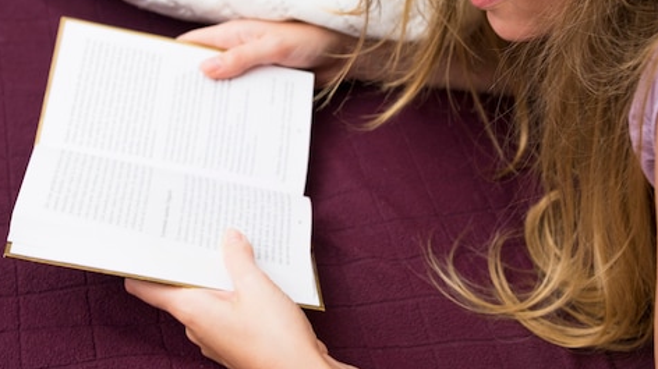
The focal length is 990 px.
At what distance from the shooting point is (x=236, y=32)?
1.15 metres

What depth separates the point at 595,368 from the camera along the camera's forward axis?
3.20 ft

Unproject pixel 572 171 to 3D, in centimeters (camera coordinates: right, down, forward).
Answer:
(26, -1, 103)

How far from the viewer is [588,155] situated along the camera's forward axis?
983mm

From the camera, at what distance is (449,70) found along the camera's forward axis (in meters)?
1.20

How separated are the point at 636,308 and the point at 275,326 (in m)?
0.38

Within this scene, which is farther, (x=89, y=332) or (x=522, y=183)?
(x=522, y=183)

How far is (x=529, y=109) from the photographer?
3.75ft

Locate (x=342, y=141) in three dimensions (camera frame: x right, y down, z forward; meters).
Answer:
(0.02, -0.05, 1.14)

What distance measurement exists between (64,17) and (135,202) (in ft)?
1.04

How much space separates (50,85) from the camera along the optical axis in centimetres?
102

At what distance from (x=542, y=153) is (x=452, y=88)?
0.19 m

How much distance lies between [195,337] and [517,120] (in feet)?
1.55

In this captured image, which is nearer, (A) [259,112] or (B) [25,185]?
(B) [25,185]

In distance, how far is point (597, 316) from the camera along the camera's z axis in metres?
1.01

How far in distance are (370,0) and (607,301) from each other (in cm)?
41

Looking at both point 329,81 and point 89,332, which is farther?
point 329,81

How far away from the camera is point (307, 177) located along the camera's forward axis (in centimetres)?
109

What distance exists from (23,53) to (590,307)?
70 centimetres

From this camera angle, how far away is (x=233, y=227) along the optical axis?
0.96 meters

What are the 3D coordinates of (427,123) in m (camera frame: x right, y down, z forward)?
(0.12, -0.07, 1.17)
